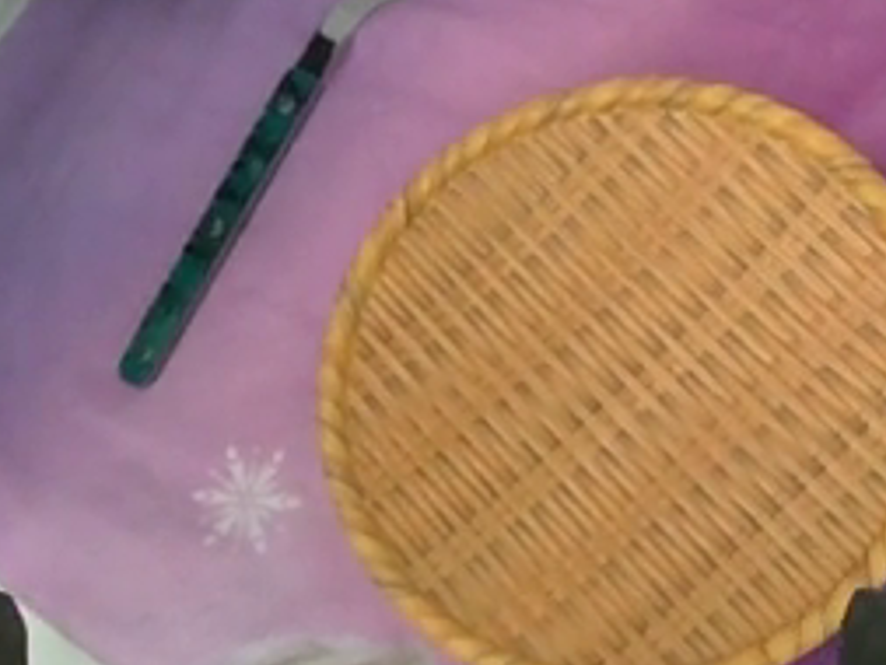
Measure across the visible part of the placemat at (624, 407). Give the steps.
True size ≈ 17.6 cm
Edges: (413, 619), (866, 166)
Size in the image = √((866 - 413)² + (619 - 166)²) = 641 px
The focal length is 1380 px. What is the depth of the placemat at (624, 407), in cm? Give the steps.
Distance = focal length · true size / size in the image = 1380 · 17.6 / 641 = 37.9 cm
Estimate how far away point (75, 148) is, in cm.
46.9
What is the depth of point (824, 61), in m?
0.403
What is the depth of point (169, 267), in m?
0.449
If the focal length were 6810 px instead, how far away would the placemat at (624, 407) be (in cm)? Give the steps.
Distance = focal length · true size / size in the image = 6810 · 17.6 / 641 = 187.0 cm
